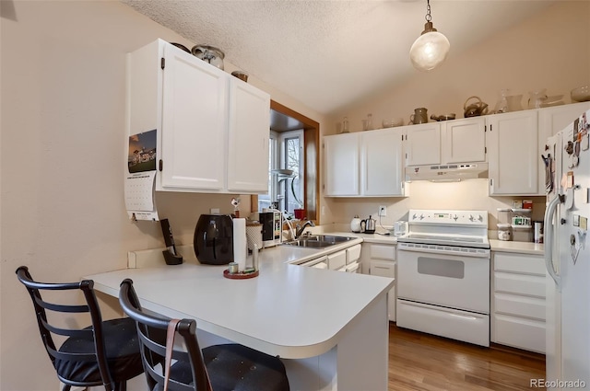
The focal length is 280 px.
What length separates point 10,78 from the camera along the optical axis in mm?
1206

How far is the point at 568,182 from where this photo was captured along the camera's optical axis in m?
1.32

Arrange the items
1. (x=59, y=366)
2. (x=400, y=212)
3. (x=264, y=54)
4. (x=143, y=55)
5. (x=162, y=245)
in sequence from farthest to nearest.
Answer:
(x=400, y=212)
(x=264, y=54)
(x=162, y=245)
(x=143, y=55)
(x=59, y=366)

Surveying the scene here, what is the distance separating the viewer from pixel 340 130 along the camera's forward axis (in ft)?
12.4

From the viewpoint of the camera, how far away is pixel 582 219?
1.14 meters

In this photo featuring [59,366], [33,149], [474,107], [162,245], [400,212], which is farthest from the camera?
[400,212]

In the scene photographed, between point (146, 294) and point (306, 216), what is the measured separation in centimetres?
242

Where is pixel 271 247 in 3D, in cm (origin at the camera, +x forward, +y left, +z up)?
(239, 20, -45)

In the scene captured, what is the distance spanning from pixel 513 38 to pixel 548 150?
1.78 m

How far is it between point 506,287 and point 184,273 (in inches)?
99.4

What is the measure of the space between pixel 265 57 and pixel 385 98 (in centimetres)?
183

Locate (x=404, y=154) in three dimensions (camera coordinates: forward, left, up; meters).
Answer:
(3.11, -1.21, 0.46)

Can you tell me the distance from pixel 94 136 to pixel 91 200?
0.33 metres

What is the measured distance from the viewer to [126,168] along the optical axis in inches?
62.3

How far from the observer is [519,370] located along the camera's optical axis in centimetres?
210

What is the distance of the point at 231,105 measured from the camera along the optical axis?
1.78 metres

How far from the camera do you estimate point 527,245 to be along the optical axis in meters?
2.50

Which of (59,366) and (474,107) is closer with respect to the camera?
(59,366)

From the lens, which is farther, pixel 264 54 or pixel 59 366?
pixel 264 54

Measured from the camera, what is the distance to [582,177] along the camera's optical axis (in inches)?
45.5

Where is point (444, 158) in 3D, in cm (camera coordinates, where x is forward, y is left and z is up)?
(288, -154, 38)

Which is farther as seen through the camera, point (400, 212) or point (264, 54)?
point (400, 212)

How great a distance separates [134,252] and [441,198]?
303 cm
